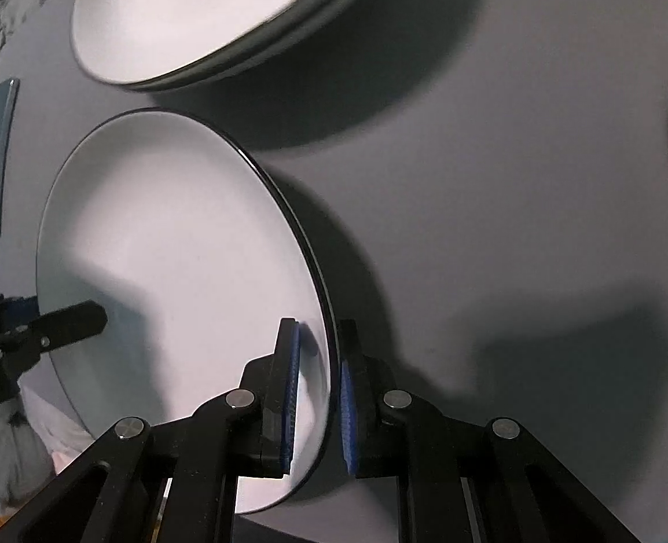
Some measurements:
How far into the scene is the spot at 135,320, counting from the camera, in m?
0.159 metres.
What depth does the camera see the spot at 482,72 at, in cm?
It's 10.3 centimetres away.
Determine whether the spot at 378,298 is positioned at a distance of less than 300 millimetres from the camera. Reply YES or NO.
YES
